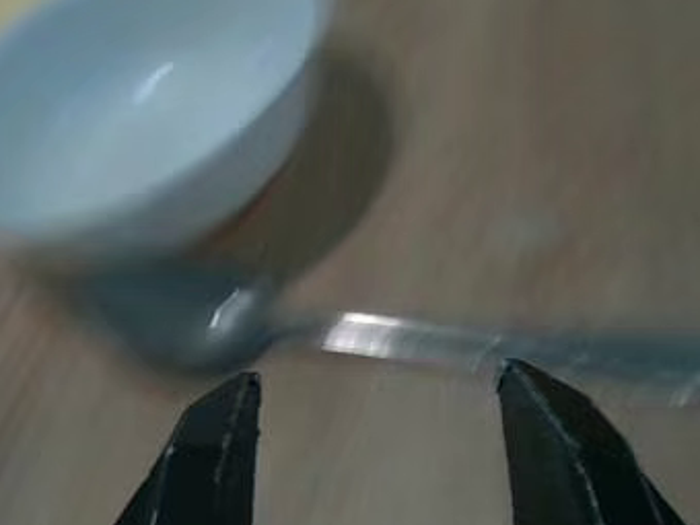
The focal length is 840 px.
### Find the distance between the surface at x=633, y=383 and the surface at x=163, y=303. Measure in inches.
Approx. 5.5 inches

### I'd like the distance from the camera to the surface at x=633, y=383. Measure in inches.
Approx. 8.2 inches

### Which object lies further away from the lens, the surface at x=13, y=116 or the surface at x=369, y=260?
The surface at x=13, y=116

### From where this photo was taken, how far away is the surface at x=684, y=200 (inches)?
Approx. 9.3 inches

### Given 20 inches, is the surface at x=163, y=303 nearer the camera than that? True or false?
True

